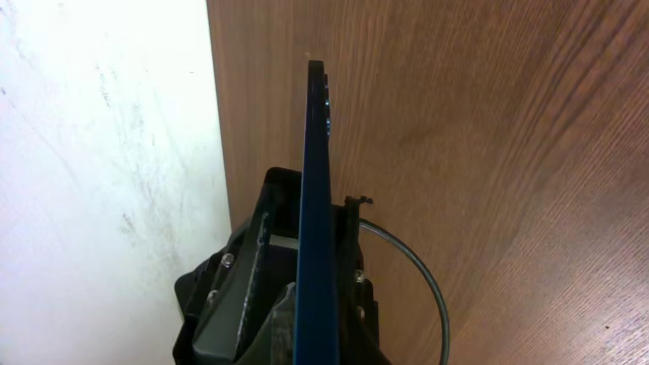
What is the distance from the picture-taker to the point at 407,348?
1.563 feet

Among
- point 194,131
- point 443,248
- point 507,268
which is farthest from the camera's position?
point 194,131

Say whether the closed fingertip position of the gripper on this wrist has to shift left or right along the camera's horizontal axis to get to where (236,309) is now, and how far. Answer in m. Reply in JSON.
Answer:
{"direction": "left", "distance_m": 0.036}

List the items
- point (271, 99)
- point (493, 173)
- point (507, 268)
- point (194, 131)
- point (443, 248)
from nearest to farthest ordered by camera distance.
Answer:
1. point (493, 173)
2. point (507, 268)
3. point (443, 248)
4. point (271, 99)
5. point (194, 131)

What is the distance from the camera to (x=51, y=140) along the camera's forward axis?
0.345m

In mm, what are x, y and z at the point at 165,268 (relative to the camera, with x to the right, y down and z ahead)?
(-267, 148, 561)

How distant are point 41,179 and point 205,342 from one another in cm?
33.8

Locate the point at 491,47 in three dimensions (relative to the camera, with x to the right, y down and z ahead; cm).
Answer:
(12.6, -10.0, 24.3)

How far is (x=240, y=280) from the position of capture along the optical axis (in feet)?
0.449

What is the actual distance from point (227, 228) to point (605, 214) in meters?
0.578

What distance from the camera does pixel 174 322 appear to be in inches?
25.55

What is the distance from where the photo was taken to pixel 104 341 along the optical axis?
522 millimetres

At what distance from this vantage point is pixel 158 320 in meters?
0.606

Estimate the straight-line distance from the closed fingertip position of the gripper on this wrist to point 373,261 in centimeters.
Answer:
35.4

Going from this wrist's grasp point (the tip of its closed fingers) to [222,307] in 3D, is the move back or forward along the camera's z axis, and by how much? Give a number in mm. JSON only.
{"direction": "forward", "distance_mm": 45}

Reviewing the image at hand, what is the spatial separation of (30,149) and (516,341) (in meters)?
0.546

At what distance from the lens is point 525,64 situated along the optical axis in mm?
235

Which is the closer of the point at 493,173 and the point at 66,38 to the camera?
the point at 493,173

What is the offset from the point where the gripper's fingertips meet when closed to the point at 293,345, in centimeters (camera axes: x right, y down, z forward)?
(-0.6, -0.1, -2.8)

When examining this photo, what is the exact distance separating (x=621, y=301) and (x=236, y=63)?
1.531ft

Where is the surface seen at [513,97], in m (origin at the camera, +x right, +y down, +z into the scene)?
(0.146, -0.064, 0.249)

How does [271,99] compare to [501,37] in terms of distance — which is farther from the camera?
[271,99]

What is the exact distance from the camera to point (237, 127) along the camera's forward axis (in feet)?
1.622

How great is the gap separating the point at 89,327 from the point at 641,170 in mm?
665

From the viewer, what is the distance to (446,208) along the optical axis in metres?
0.330

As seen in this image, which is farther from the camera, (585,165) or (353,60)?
(353,60)

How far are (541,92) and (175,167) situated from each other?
456 mm
